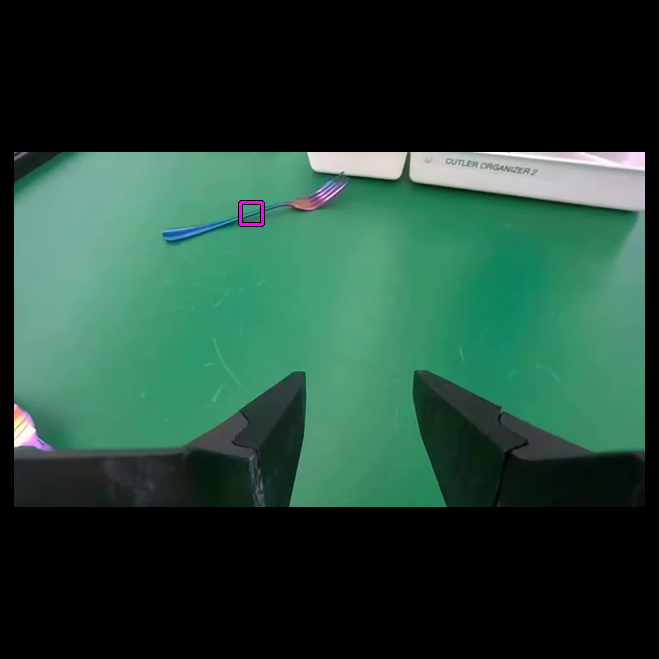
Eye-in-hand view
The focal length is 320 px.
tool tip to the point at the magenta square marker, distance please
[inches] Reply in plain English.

Around 11.6 inches to the point at the magenta square marker.

